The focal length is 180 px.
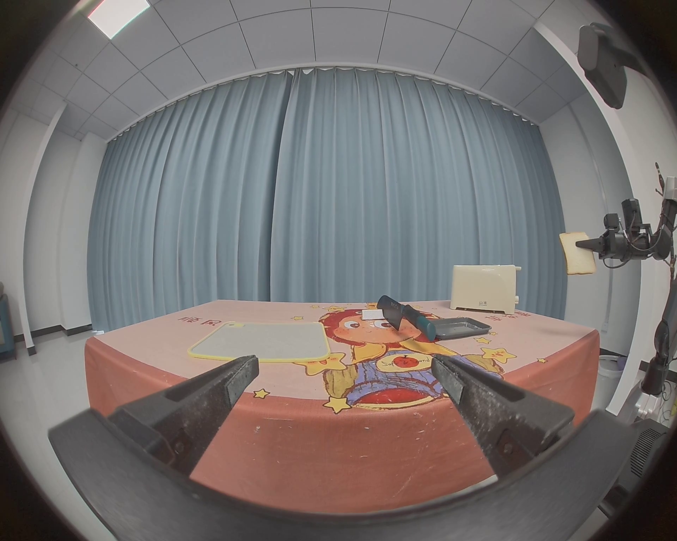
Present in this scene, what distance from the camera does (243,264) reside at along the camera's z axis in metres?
1.219

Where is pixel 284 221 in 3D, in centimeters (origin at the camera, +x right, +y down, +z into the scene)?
(-37.1, -33.0, 123.3)

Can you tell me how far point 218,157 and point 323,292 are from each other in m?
1.419

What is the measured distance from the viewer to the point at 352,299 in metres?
1.260

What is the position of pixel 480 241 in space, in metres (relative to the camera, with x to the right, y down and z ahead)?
(1.163, -0.228, 1.269)

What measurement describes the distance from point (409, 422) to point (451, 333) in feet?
0.827

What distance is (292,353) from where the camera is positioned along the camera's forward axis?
29.2 cm

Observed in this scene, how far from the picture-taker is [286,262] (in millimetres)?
1246

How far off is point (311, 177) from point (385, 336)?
1215 mm

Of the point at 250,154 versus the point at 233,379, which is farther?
the point at 250,154

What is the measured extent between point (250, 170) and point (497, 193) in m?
2.083

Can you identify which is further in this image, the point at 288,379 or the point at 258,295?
the point at 258,295

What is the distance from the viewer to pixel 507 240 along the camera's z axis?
4.142 feet

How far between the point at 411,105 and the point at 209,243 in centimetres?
210.1

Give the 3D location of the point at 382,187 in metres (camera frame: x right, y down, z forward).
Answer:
(0.319, -0.587, 1.254)

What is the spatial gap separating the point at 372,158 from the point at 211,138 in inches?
55.18

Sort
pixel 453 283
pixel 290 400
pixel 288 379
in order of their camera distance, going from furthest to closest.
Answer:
pixel 453 283
pixel 288 379
pixel 290 400

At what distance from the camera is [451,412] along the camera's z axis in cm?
15.8

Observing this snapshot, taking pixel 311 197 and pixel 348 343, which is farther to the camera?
pixel 311 197

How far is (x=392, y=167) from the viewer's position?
1.251 meters

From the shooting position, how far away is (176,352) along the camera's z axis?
243 millimetres

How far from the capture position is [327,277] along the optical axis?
4.107 feet

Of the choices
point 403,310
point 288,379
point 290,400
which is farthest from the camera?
point 403,310
